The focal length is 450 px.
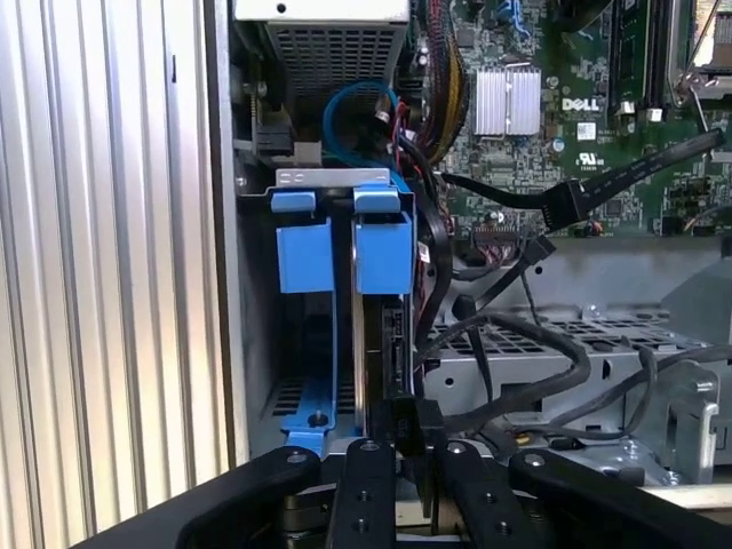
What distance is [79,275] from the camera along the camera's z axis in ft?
1.059

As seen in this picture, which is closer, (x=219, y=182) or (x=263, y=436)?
(x=219, y=182)

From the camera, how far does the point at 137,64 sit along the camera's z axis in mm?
309

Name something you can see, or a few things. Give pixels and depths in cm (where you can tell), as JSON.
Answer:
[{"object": "thin blue cable", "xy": [328, 121]}, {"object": "disk", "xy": [384, 309], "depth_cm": 18.0}]

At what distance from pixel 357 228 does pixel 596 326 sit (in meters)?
0.227

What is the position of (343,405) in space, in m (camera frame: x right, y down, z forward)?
(-0.012, 0.065, 0.233)

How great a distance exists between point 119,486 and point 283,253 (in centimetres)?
28.4

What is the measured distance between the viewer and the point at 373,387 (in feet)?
0.603

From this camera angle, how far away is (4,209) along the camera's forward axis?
0.315 meters

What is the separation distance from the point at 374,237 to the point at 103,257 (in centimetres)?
24.6

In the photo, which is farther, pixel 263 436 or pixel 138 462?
pixel 138 462

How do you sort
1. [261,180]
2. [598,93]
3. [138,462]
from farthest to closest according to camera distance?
[138,462] → [598,93] → [261,180]

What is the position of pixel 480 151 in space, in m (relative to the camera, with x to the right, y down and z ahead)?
(0.078, -0.088, 0.309)

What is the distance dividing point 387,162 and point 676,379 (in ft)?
0.566

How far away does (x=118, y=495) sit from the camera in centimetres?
34.2

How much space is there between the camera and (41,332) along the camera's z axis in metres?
0.326

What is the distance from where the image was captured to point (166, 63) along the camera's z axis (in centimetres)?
31.0

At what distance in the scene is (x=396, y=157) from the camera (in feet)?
0.732
